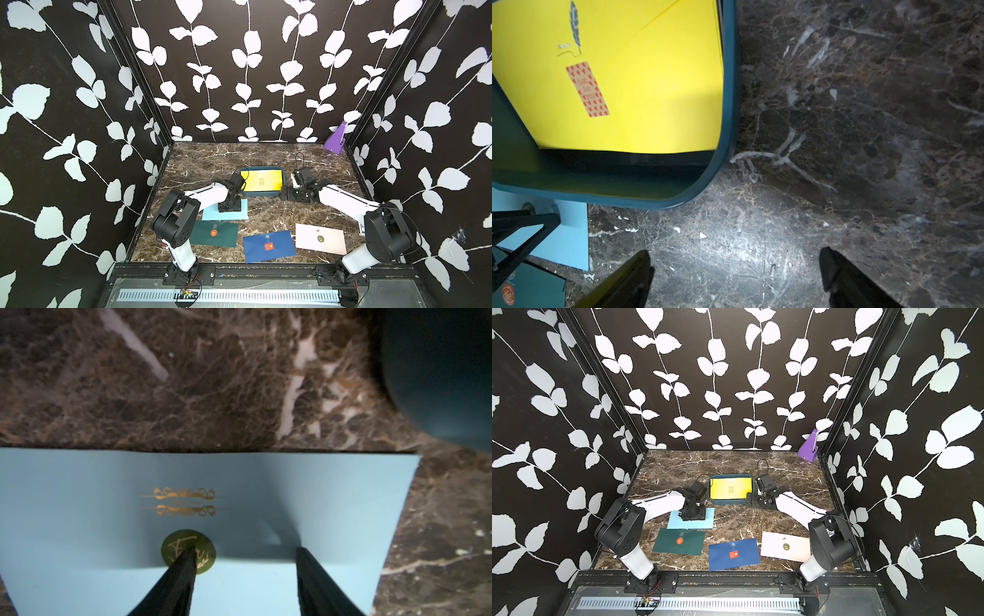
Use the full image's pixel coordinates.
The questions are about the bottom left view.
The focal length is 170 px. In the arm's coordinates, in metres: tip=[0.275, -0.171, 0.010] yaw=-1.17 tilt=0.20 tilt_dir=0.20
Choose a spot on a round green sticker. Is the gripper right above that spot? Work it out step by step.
Round green sticker: at (176, 547)
Spot straight below the gripper: (242, 555)
Offset right in the picture ~ -0.035 m
Offset up in the picture ~ 0.006 m
Picture right, in the arm's axes = (cos(yaw), sin(yaw)) = (cos(-1.17), sin(-1.17)) = (0.390, -0.921)
Picture up, in the arm's axes = (-sin(yaw), cos(yaw)) = (0.921, 0.390)
Move = offset right * picture right + offset up * picture up = -0.035 * (0.390, -0.921) + 0.006 * (0.921, 0.390) = (-0.008, 0.035) m
Goal = tip + move = (0.275, -0.171) + (-0.008, 0.035) = (0.267, -0.136) m
Distance to move = sqrt((-0.008)**2 + 0.035**2) = 0.036 m
Lined up (within 0.02 m)? 0.036 >= 0.02, so no
